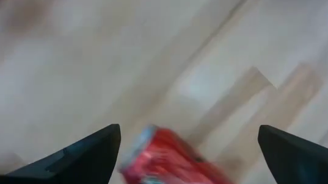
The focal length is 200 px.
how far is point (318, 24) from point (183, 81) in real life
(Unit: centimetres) 17.8 centimeters
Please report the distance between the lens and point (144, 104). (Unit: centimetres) 21.8 centimeters
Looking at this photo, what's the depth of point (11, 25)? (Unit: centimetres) 20.6 centimeters
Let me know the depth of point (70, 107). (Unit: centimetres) 21.3 centimeters
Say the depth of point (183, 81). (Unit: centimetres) 22.0 centimeters
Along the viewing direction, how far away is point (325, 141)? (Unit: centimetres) 23.5 centimeters
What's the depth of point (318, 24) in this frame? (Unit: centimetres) 23.0 centimeters
